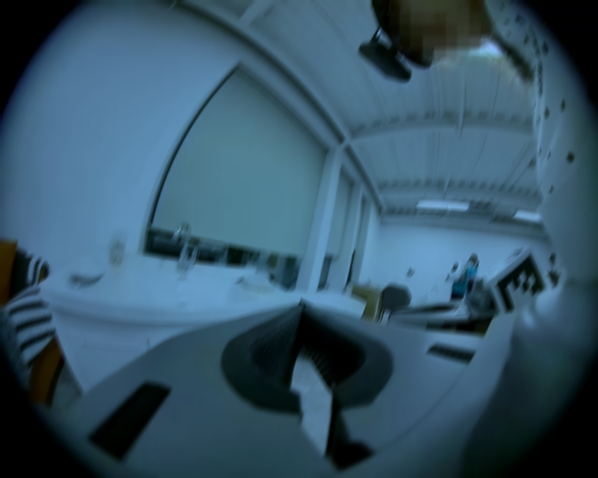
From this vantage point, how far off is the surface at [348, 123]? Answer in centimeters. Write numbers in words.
one hundred seventy-one centimetres
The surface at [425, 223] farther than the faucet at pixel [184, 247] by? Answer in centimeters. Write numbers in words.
two hundred ninety-five centimetres
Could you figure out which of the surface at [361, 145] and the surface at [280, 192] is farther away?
the surface at [361, 145]
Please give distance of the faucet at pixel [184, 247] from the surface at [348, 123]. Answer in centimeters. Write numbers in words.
two hundred forty-six centimetres
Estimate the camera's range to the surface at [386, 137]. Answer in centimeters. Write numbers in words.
one hundred fifty-three centimetres
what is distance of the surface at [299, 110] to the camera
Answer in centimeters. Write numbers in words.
one hundred thirty-six centimetres
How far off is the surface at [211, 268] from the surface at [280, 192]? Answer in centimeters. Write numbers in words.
ninety-seven centimetres
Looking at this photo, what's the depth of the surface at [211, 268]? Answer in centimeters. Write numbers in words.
seventy-nine centimetres
